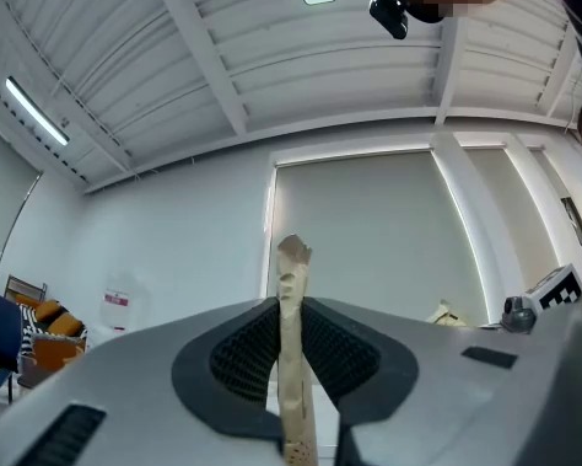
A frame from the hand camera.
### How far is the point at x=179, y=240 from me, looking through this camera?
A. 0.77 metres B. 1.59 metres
B.

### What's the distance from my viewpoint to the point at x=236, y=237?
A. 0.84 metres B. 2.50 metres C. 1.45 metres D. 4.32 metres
C.

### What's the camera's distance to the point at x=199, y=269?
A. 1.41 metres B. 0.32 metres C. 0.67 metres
A.

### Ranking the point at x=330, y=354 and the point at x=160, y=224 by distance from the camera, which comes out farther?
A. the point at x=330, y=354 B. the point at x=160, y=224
B.

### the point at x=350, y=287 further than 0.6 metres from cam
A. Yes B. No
A.

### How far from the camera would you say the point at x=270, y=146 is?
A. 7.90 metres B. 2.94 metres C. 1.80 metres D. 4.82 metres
C.

